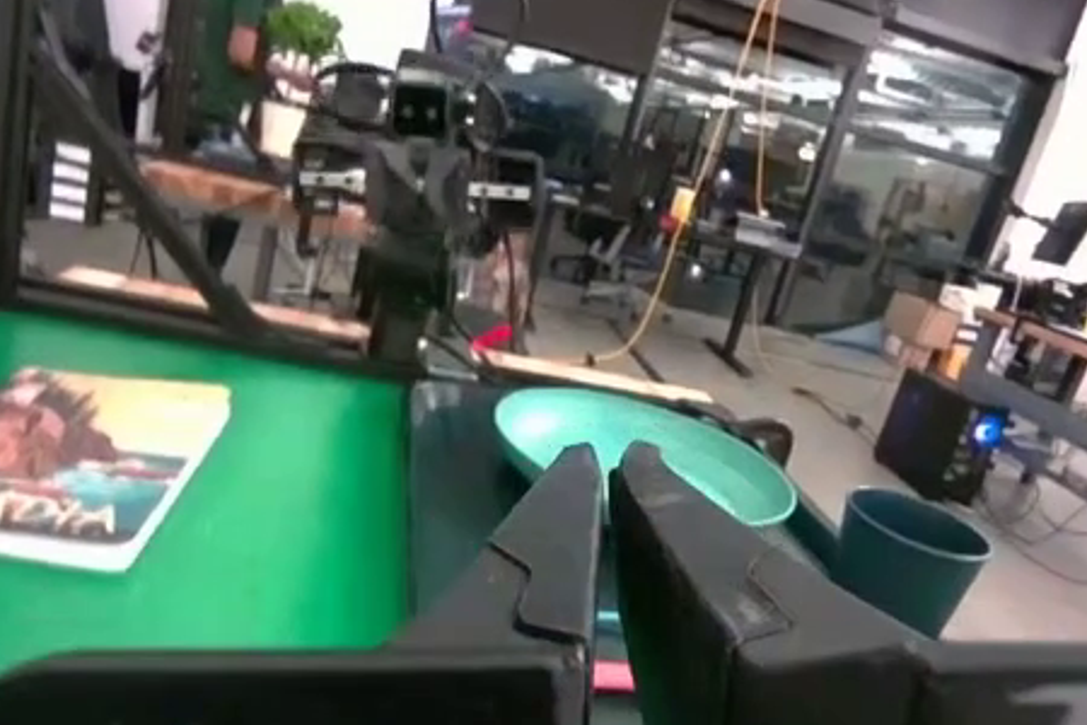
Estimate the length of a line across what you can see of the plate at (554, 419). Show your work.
Physical size ≈ 25.4 cm
Edges: (496, 419), (791, 483)
Size in the image = sqrt((791 - 496)^2 + (483 - 419)^2) = 302 px
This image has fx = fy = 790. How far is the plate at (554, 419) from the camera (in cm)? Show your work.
Distance from the camera = focal length * physical size / size in the image = 790 * 25.4 / 302 = 66.4 cm
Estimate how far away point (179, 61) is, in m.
2.56
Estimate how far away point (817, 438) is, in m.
3.72
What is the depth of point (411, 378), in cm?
77.4
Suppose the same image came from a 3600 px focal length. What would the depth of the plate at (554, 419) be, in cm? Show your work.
Distance from the camera = focal length * physical size / size in the image = 3600 * 25.4 / 302 = 302.8 cm
